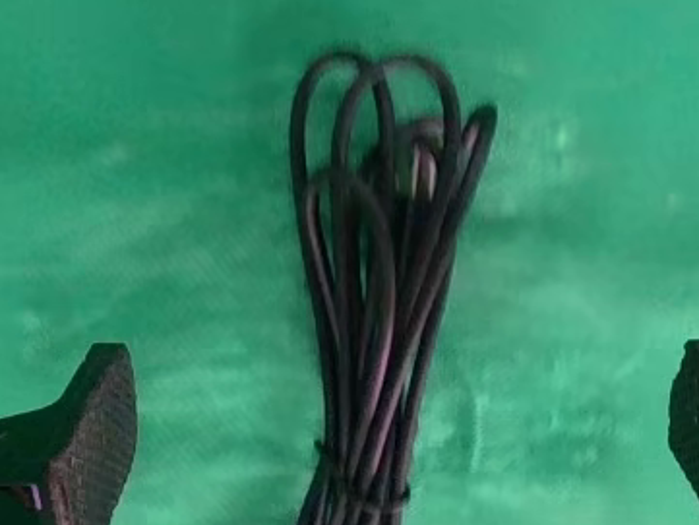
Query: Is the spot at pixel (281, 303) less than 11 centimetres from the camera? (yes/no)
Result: no
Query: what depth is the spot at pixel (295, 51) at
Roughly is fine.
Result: 16 centimetres
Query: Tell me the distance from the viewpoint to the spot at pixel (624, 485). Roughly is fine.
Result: 20 centimetres
